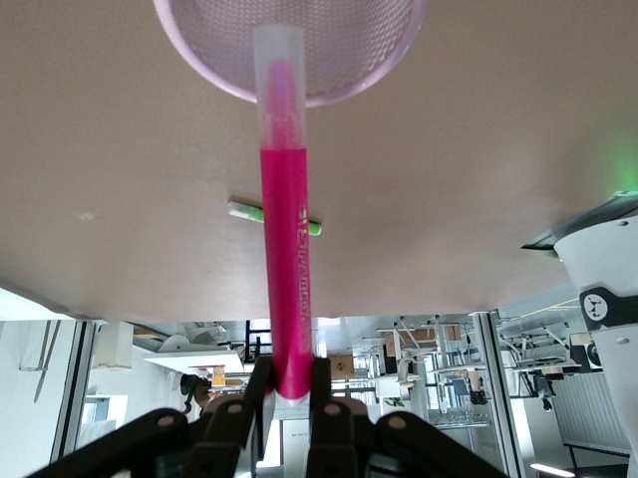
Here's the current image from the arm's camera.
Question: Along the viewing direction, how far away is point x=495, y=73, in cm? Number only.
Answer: 28.4

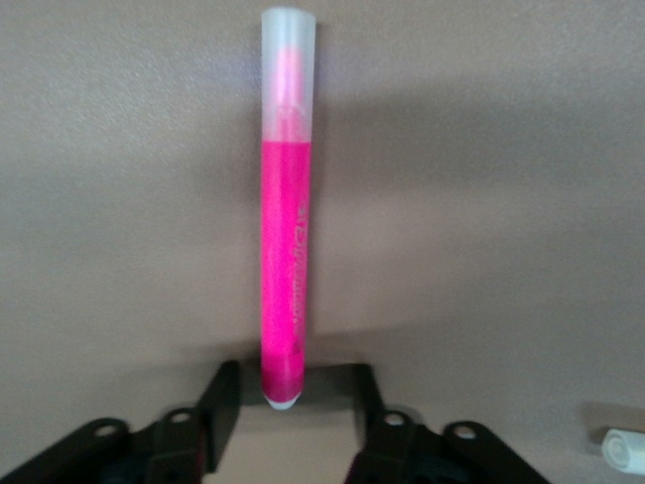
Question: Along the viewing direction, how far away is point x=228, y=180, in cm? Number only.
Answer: 13.2

